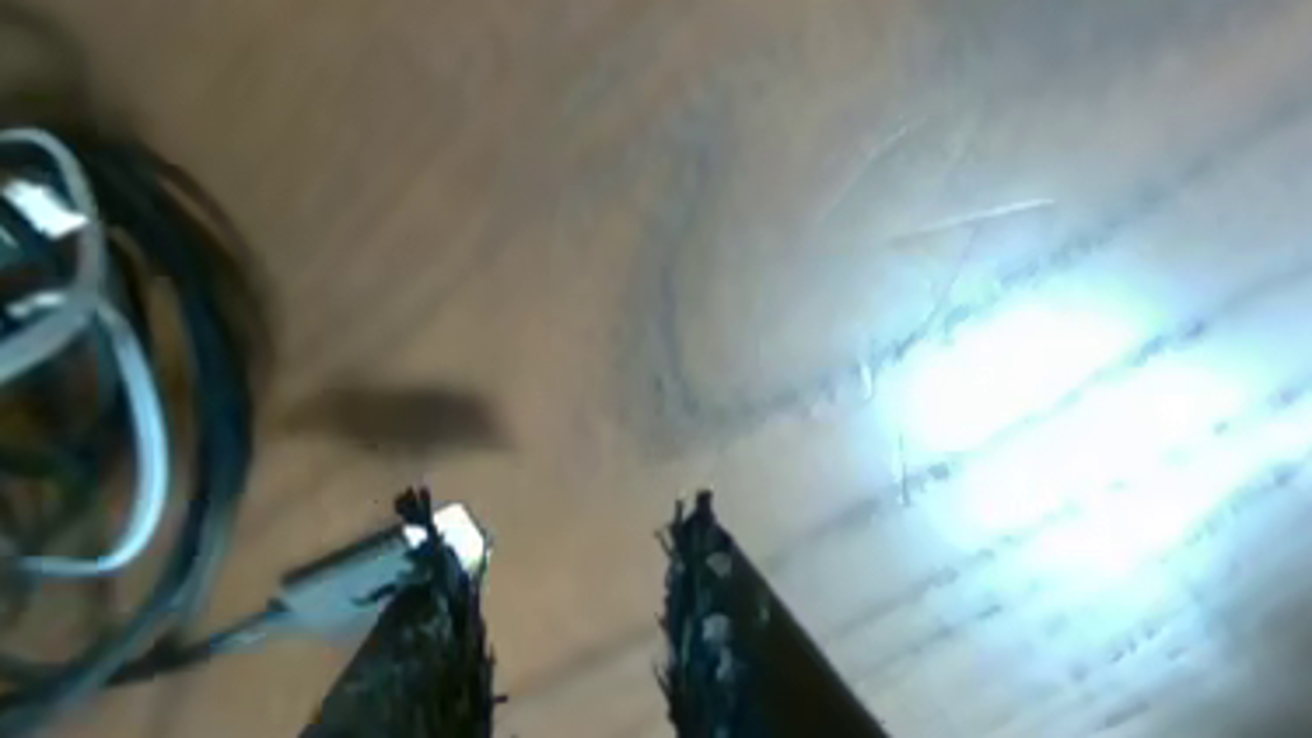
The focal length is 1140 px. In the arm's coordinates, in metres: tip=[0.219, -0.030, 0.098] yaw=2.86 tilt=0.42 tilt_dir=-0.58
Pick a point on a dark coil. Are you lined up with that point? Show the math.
Dark coil: pixel (215, 362)
Going straight down, the gripper lands at: (801, 249)
Error right in the picture ≈ -0.127 m
Error up in the picture ≈ -0.044 m
Picture right, in the arm's axes = (cos(yaw), sin(yaw)) = (cos(2.86), sin(2.86)) = (-0.961, 0.278)
Picture up, in the arm's axes = (-sin(yaw), cos(yaw)) = (-0.278, -0.961)
Move = error right * picture right + error up * picture up = -0.127 * (-0.961, 0.278) + (-0.044) * (-0.278, -0.961) = (0.134, 0.007) m
Goal = tip + move = (0.219, -0.030) + (0.134, 0.007) = (0.353, -0.023) m
Distance to move = sqrt(0.134^2 + 0.007^2) = 0.134 m
Lined up (within 0.02 m)? 0.134 >= 0.02, so no
